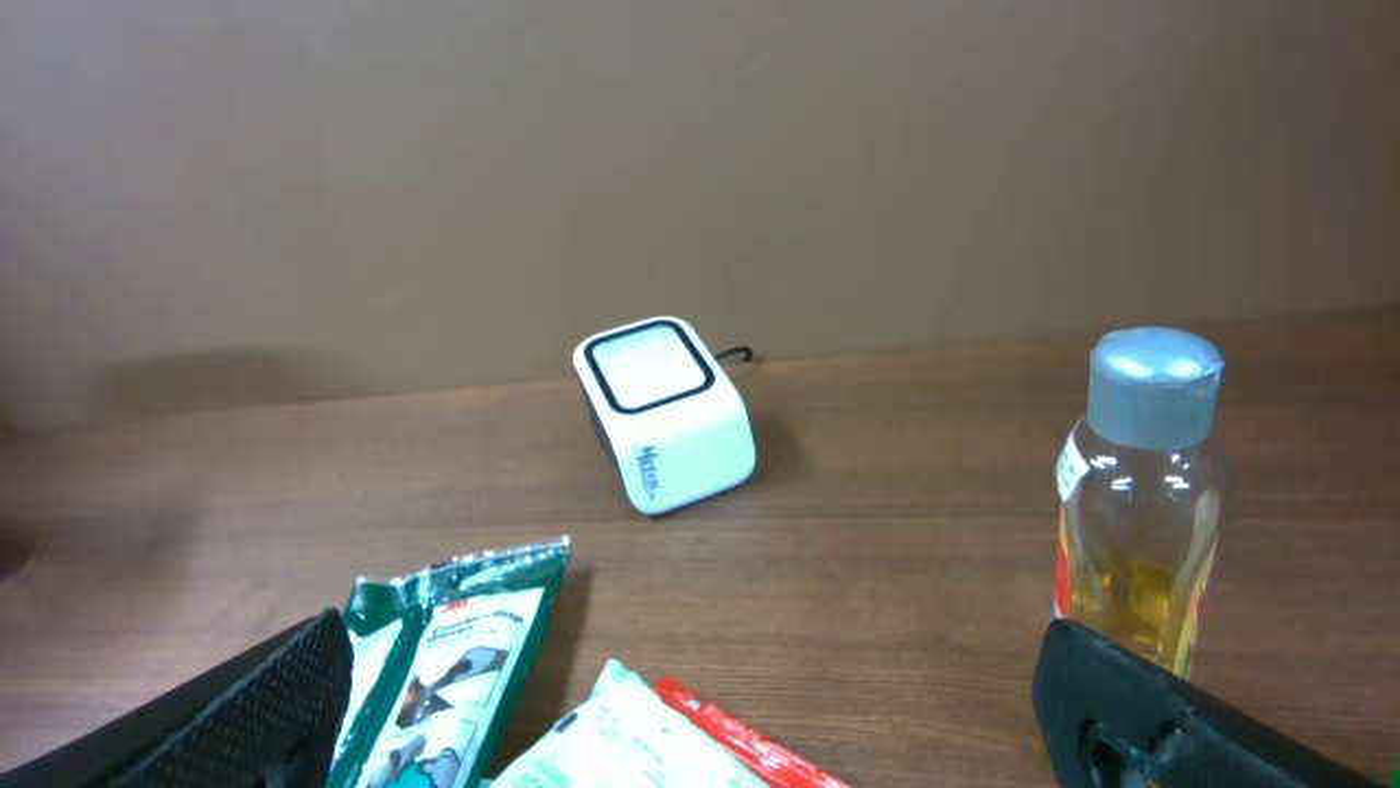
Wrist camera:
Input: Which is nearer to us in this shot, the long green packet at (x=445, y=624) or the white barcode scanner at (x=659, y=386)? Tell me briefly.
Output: Going with the long green packet.
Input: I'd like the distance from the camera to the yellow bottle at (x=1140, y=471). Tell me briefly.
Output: Roughly 8 in.
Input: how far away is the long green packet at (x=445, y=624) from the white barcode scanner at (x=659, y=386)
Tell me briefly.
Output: Looks like 7 in.
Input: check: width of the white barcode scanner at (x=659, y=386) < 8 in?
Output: Yes
